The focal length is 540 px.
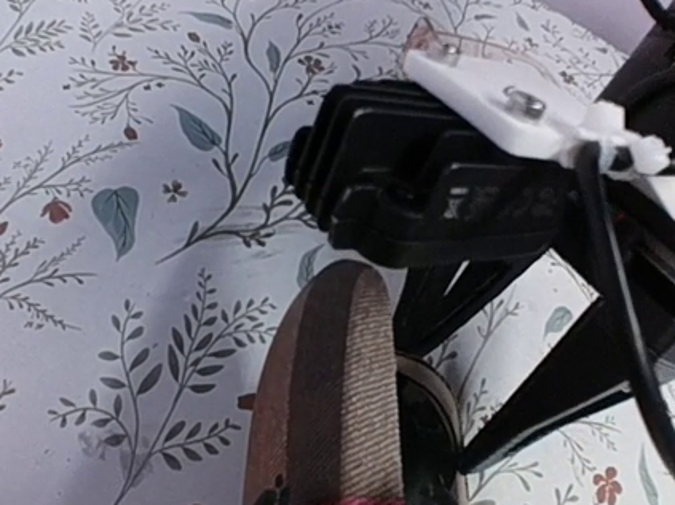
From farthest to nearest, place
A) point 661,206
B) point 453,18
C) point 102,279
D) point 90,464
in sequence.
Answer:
point 453,18 → point 102,279 → point 90,464 → point 661,206

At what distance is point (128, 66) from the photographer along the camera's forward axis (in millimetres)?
250

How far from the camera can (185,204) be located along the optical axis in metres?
0.216

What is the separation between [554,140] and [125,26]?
10.21 inches

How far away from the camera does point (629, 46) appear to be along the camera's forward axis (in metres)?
0.543

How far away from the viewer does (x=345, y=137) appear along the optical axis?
84 mm

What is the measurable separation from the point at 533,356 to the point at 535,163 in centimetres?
16.3

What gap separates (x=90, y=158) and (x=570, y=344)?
19.5 cm

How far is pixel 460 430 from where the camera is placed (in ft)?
0.614

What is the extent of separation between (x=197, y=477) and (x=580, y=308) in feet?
0.654

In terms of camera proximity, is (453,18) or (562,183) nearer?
(562,183)

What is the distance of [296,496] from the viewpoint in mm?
93

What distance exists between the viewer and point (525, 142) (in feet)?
0.273

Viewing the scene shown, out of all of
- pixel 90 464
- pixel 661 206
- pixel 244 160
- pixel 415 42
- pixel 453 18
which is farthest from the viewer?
pixel 453 18

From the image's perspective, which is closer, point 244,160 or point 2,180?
point 2,180

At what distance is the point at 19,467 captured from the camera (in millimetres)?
140

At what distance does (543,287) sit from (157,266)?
181mm

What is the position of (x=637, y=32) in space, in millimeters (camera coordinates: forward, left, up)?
(526, -345, 253)

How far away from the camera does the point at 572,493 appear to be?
0.644ft

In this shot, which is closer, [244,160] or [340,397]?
[340,397]

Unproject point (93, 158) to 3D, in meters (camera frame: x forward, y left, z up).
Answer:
(0.213, 0.104, 0.039)

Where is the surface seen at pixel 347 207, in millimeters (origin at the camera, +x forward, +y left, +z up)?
(86, -2, 7)
